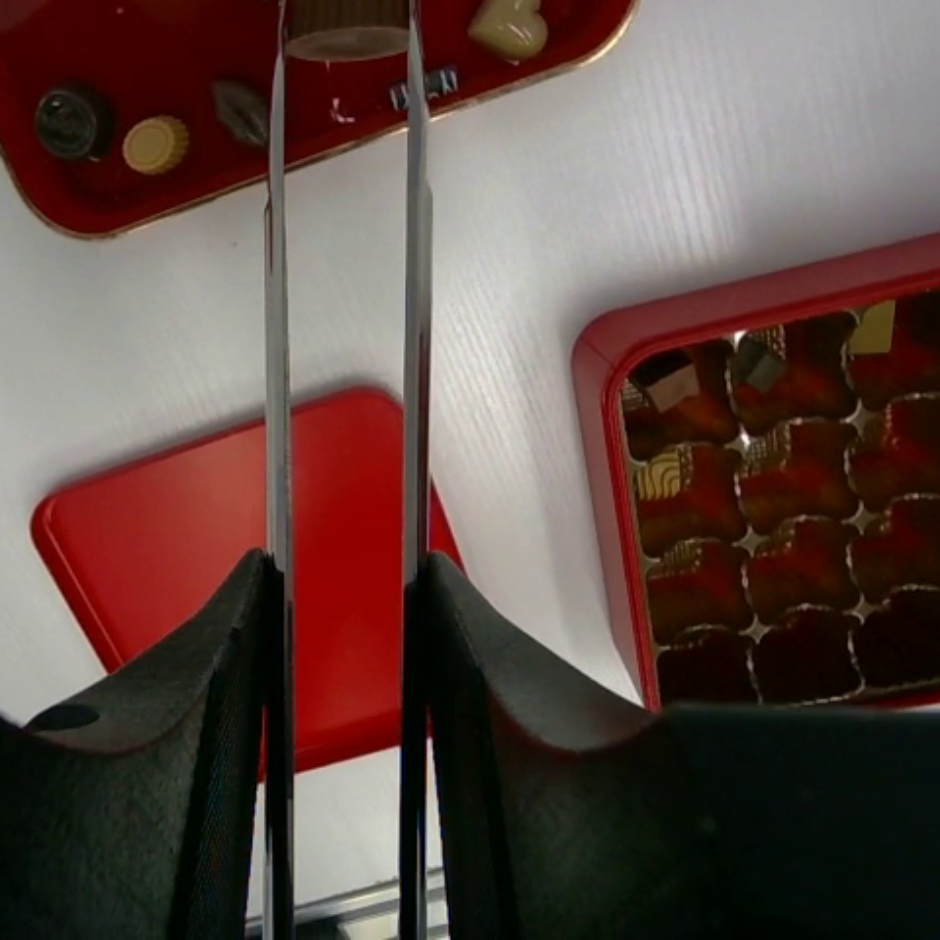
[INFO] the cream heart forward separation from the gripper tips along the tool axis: 8 inches
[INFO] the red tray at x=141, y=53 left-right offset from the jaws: Left by 3 inches
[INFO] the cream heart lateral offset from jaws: Right by 2 inches
